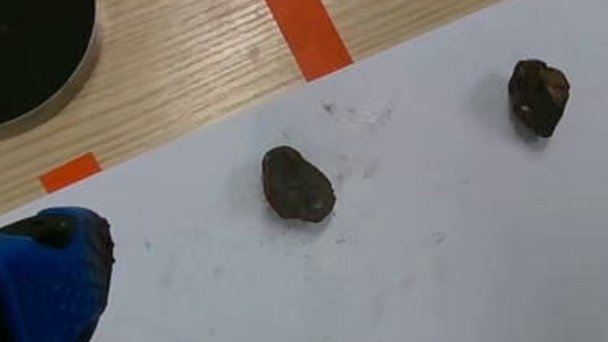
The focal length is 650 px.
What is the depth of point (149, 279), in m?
0.221
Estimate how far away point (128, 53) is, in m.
0.234
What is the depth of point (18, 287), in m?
0.084
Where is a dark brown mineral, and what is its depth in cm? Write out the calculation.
Pixel: (299, 193)
Edges: (263, 157), (324, 218)
Span in pixels = sqrt((324 - 263)**2 + (218 - 157)**2) = 86 px
Physical span ~ 3.0 cm
Distance = focal length * physical span / span in pixels = 650 * 3.0 / 86 = 22.7 cm
